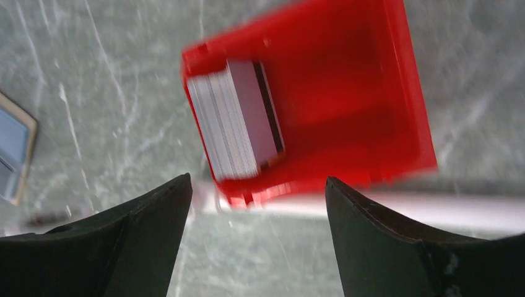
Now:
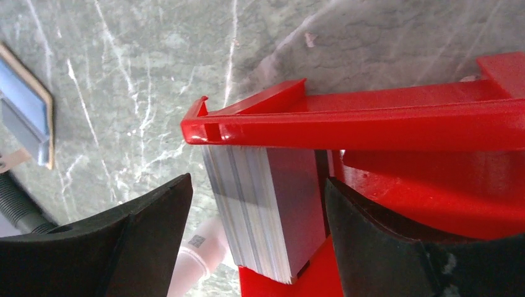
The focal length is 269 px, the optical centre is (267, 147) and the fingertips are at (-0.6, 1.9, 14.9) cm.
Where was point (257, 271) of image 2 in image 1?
[233, 175]
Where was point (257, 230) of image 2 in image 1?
[229, 133]
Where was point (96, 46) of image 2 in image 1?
[92, 66]
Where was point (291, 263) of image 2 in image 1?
[254, 150]
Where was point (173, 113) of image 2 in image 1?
[155, 103]
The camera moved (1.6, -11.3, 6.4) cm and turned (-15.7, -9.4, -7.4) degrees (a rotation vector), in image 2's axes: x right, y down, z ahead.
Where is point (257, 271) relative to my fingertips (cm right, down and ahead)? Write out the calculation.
Same point in image 1: (233, 175)
Lens distortion: small
Corrected for the turn = (233, 175) rotated by (15.7, 9.4, 7.4) degrees = (279, 99)
Shift in y = 99 - 271 = -172 px
Pixels from centre = 99 - 147 = -48 px
Depth = (focal length × move down - pixels from centre × move ahead) / shift = (269 × (-11.3) - (-48) × 6.4) / (-172) = (-3039.7 - (-307.2)) / (-172) = -2732.5 / (-172) = 15.9 cm
Right of the camera = (x - centre x) × depth / focal length = (257 - 267) × 15.9 / 269 = -0.6 cm
Down from the camera = (y - centre y) × depth / focal length = (271 - 147) × 15.9 / 269 = 7.3 cm
Offset = (right, down, depth) - fingertips = (-0.6, 7.3, 15.9) - (-0.6, 1.9, 14.9) = (0.0, 5.4, 1.0) cm
Between the fingers? no
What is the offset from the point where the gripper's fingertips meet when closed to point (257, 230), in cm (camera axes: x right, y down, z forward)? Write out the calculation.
Same point in image 1: (229, 133)
Lens distortion: small
Corrected for the turn = (229, 133) rotated by (15.7, 9.4, 7.4) degrees = (280, 54)
Shift in y = 54 - 230 = -176 px
Pixels from centre = 54 - 147 = -93 px
Depth = (focal length × move down - pixels from centre × move ahead) / shift = (269 × (-11.3) - (-93) × 6.4) / (-176) = (-3039.7 - (-595.2)) / (-176) = -2444.5 / (-176) = 13.9 cm
Right of the camera = (x - centre x) × depth / focal length = (257 - 267) × 13.9 / 269 = -0.5 cm
Down from the camera = (y - centre y) × depth / focal length = (230 - 147) × 13.9 / 269 = 4.3 cm
Offset = (right, down, depth) - fingertips = (-0.5, 4.3, 13.9) - (-0.6, 1.9, 14.9) = (0.1, 2.4, -1.0) cm
Between the fingers? maybe
